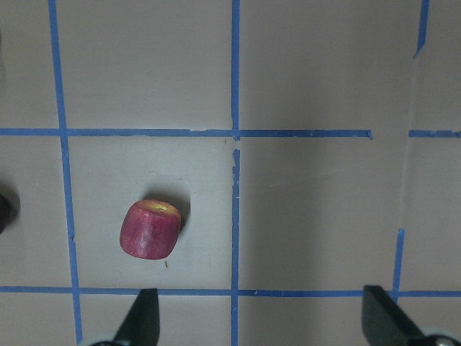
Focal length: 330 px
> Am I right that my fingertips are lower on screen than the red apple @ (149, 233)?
yes
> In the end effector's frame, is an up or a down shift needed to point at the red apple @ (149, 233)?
down
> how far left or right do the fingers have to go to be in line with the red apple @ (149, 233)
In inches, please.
left by 4.6 inches
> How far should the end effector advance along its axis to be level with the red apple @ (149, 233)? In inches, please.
9.8 inches
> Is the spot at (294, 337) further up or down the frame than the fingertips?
down
